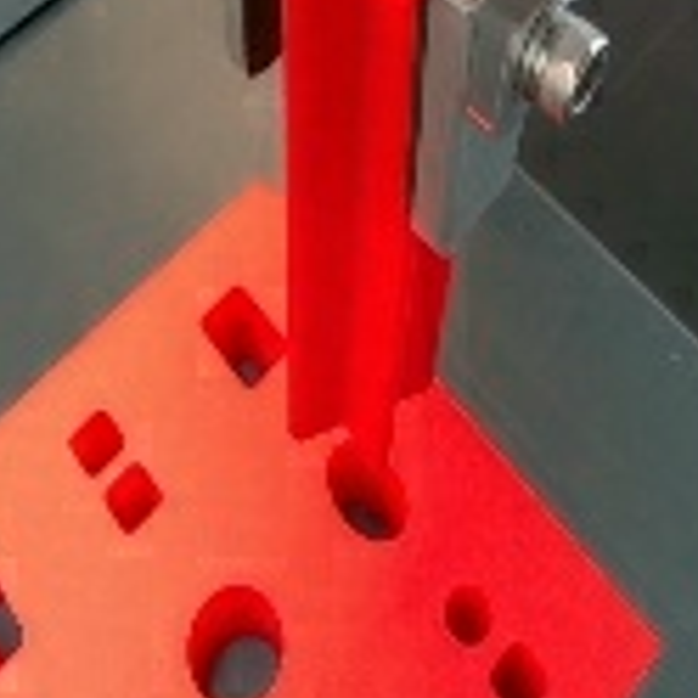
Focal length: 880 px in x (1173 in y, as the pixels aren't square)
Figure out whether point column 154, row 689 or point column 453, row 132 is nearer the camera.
point column 453, row 132
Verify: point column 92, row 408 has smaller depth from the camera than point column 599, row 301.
yes
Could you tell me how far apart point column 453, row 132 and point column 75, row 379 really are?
28.4 centimeters
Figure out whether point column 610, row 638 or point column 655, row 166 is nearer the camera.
point column 610, row 638
